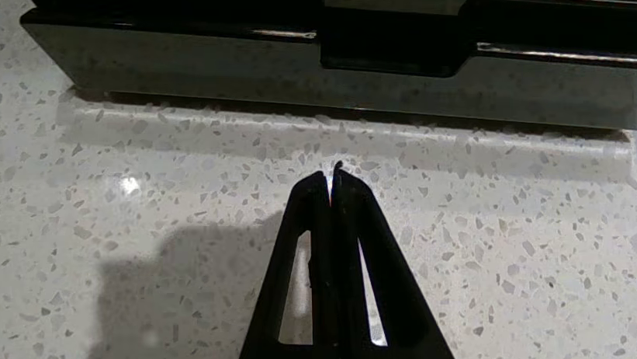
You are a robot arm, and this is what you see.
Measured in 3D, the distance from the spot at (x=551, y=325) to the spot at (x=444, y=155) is 2.9 inches.
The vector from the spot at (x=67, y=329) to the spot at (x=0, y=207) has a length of 2.1 inches.
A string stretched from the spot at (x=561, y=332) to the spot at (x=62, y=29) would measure 7.7 inches.
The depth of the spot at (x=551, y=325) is 7.3 inches.
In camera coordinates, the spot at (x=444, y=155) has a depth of 8.0 inches.
